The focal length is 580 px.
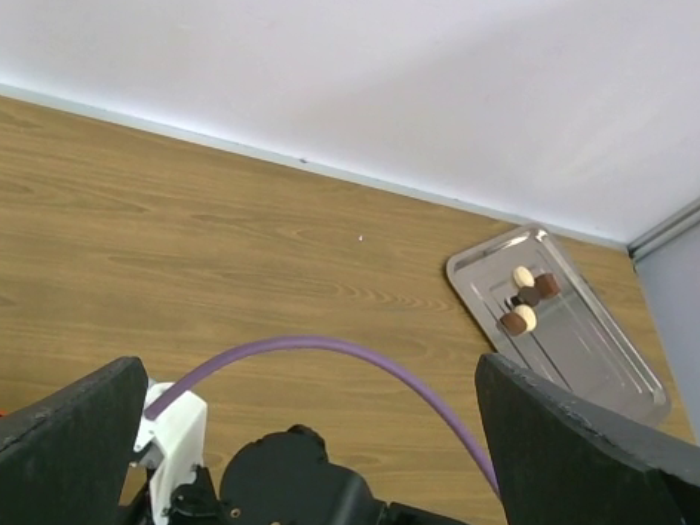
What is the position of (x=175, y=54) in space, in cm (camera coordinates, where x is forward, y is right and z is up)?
(66.5, -20.0, 23.8)

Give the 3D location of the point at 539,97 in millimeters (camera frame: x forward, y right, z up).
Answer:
(779, 244, 213)

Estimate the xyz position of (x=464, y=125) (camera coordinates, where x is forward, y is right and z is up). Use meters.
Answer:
(0.806, 0.154, 0.184)

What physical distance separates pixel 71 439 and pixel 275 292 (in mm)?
578

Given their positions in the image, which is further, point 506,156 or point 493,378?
point 506,156

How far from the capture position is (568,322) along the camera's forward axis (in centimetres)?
88.6

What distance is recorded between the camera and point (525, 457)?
0.115 metres

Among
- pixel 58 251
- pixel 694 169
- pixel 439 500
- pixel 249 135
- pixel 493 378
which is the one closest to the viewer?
pixel 493 378

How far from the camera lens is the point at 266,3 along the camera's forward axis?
24.62 inches

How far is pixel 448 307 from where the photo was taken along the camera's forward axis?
79.5cm

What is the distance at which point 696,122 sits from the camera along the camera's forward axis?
2.786 feet

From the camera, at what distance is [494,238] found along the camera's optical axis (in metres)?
0.905

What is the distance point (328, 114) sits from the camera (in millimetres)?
767

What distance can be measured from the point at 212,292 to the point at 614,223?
74.4 centimetres

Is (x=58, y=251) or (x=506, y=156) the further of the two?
(x=506, y=156)

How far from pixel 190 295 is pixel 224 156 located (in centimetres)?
21.7

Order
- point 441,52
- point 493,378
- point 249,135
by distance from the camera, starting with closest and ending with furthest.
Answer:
point 493,378, point 441,52, point 249,135

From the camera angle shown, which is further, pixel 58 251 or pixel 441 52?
pixel 441 52

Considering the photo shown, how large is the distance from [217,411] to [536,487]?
0.505 metres

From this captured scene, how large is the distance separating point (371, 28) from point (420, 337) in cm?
37.1

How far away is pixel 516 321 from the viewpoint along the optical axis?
0.820m

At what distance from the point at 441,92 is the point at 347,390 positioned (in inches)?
15.40

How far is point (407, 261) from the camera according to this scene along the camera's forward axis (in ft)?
2.640
